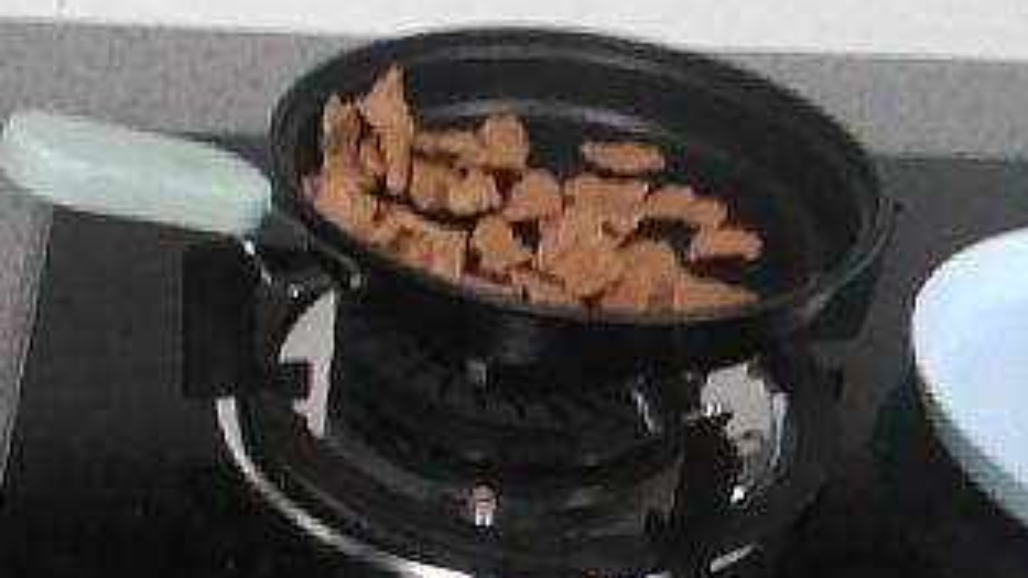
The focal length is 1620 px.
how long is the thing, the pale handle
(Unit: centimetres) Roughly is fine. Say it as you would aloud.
six centimetres

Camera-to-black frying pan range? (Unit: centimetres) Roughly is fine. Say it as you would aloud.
forty-three centimetres

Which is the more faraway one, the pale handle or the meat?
the meat

